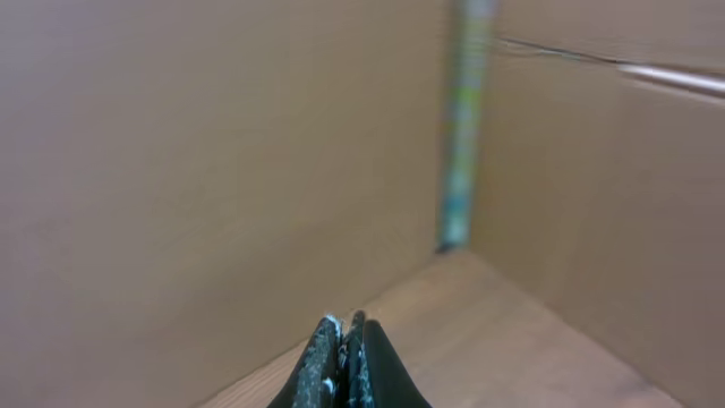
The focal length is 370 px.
Is point (593, 333) less than 1000 mm away from where the picture was taken? Format: JSON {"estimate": true}
Give me the depth of point (646, 388). Measure in mm. Format: JSON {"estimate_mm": 537}
How far apart, point to point, are point (646, 388) and the cardboard wall @ (204, 147) in mm? Format: JSON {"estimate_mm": 699}
What is the distance between point (79, 357) and point (333, 230), measured point to point in mm? Format: JSON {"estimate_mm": 371}
